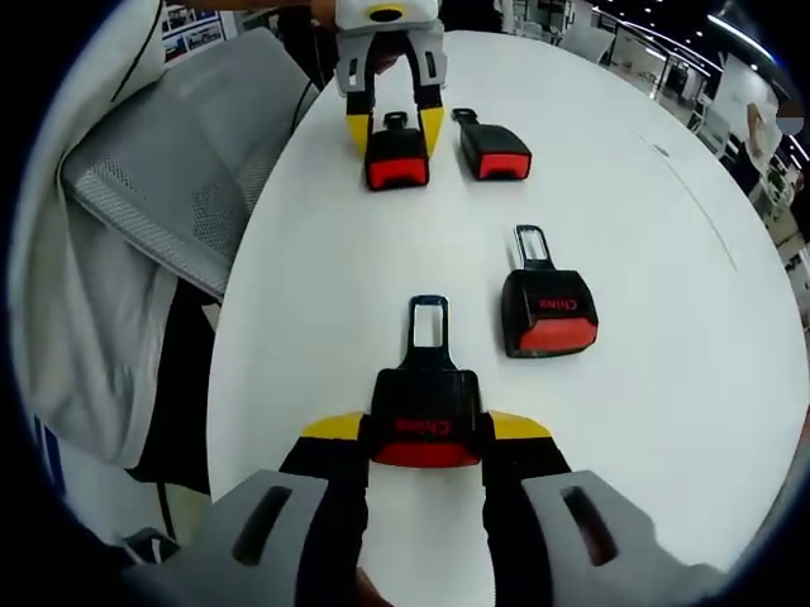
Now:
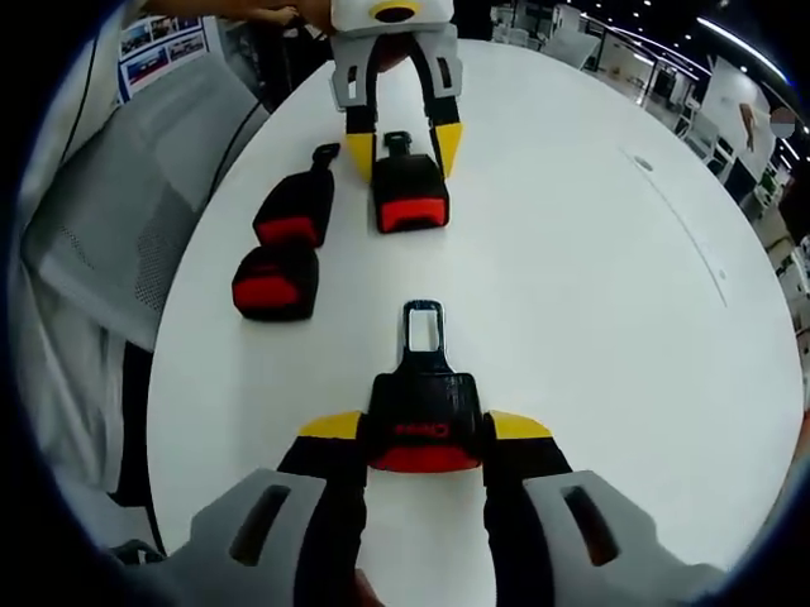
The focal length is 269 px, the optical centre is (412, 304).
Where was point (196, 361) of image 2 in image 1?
[291, 283]
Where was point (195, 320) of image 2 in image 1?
[286, 248]
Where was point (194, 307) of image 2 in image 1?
[282, 238]
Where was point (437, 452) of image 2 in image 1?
moved
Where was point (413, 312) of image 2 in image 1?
moved
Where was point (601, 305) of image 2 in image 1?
[637, 250]
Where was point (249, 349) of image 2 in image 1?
[360, 266]
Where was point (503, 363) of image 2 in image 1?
hidden
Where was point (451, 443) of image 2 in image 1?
moved
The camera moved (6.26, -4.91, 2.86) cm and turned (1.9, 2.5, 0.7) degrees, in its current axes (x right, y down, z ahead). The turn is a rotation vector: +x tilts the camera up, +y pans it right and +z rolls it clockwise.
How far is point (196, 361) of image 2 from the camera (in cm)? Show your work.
Same point in image 1: (291, 283)
Lens distortion: too large to triangulate
Depth by eye ≈ 14.5 cm
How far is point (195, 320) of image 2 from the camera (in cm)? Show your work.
Same point in image 1: (286, 248)
Lens distortion: too large to triangulate
Depth by eye ≈ 16.1 cm
